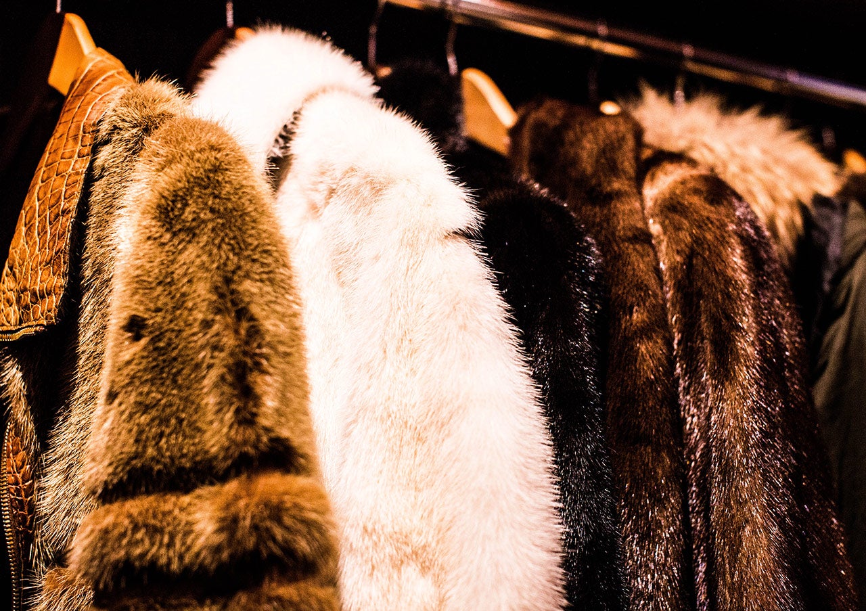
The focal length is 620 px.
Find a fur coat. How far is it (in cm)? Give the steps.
Location: (636, 335)
Edges: (577, 107), (677, 605)
Apparent size = sqrt((677 - 577)^2 + (605 - 107)^2) = 508 px
True size ≈ 63.2 cm
Distance = focal length * true size / apparent size = 620 * 63.2 / 508 = 77.1 cm
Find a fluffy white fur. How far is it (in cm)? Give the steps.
Location: (398, 346)
Edges: (293, 34), (488, 605)
Apparent size = sqrt((488 - 293)^2 + (605 - 34)^2) = 603 px
True size ≈ 63.9 cm
Distance = focal length * true size / apparent size = 620 * 63.9 / 603 = 65.7 cm
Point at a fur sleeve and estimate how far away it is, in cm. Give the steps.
Location: (204, 398)
Edges: (194, 120), (211, 605)
Apparent size = sqrt((211 - 194)^2 + (605 - 120)^2) = 485 px
True size ≈ 44.2 cm
Distance = focal length * true size / apparent size = 620 * 44.2 / 485 = 56.5 cm
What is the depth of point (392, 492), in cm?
64.5
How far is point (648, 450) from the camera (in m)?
0.719
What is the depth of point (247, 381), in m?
0.572
